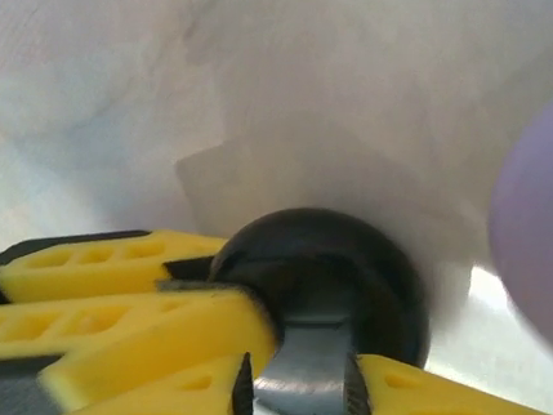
(1) farther from camera: the surface at (335, 65) or the surface at (192, 271)?
Solution: the surface at (192, 271)
(2) Is it the case that the surface at (433, 326) lies farther from the camera than the surface at (526, 126)?
Solution: yes
(3) The surface at (343, 121) — depth? Answer in metres.
Solution: 0.104 meters
